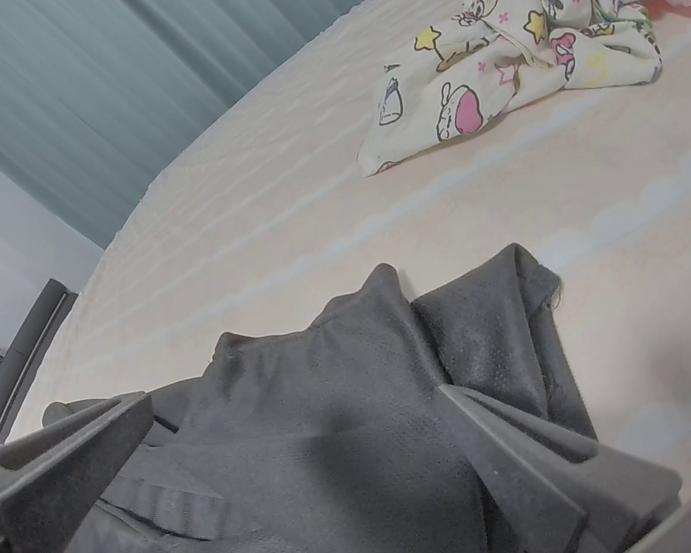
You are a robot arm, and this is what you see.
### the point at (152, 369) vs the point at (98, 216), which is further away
point at (98, 216)

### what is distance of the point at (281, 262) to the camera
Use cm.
24.0

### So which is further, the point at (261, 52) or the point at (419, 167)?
point at (261, 52)

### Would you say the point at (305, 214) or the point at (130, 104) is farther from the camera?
point at (130, 104)

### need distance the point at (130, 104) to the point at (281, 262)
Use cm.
171.7

